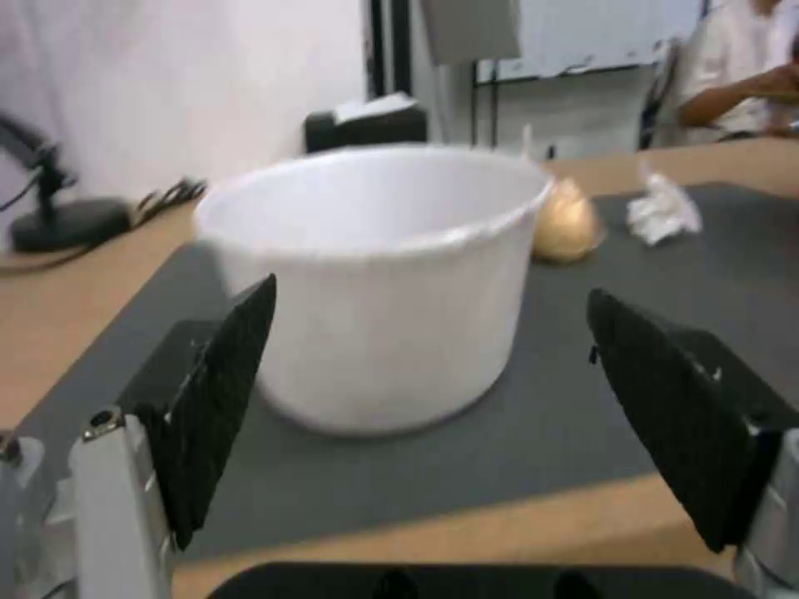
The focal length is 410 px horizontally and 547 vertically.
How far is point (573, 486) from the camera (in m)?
0.21
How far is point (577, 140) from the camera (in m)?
3.22
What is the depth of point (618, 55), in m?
2.96
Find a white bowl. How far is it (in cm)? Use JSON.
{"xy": [374, 275], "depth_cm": 19.1}
